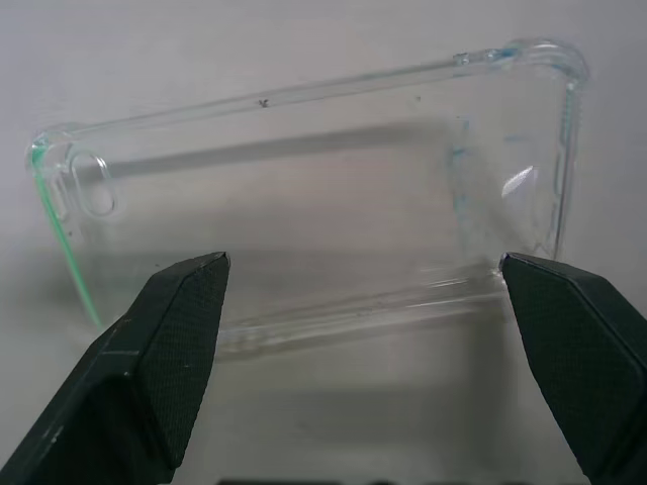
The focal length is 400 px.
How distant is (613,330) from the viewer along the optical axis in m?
0.062

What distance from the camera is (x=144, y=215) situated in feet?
0.387

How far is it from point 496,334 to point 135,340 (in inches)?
3.43

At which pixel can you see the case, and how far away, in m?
(303, 182), 0.115 m

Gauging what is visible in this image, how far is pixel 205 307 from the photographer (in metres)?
0.085

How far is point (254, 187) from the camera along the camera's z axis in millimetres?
116

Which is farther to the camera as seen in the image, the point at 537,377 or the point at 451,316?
the point at 451,316

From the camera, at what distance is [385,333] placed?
108 mm

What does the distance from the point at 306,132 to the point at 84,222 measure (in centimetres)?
7.1

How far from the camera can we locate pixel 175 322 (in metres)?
0.068

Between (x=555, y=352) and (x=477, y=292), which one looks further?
(x=477, y=292)

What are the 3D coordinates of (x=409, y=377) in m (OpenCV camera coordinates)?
(0.022, 0.036, 0.105)

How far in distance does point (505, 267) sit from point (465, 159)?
0.033 meters

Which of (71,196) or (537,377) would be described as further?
(71,196)

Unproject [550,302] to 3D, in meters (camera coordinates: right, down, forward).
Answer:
(0.044, 0.012, 0.078)

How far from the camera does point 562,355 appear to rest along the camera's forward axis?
74mm

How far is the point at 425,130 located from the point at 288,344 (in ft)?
0.231

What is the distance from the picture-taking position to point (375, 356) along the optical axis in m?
0.107
